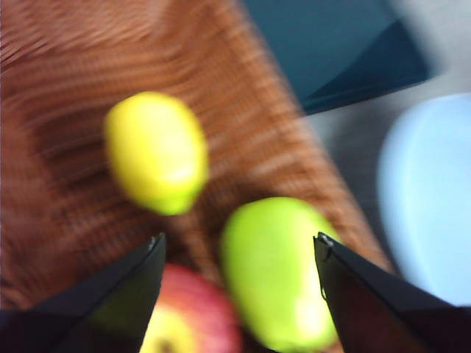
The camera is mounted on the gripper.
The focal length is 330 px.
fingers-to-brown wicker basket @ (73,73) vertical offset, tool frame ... 56 millimeters up
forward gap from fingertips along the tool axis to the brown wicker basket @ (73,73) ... 141 millimeters
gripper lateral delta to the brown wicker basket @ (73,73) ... 122 millimeters left
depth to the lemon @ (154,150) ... 194 millimeters
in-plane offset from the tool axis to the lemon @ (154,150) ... 50 millimeters left, then 18 millimeters up
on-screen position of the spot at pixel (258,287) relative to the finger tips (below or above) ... below
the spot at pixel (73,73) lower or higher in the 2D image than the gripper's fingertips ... higher
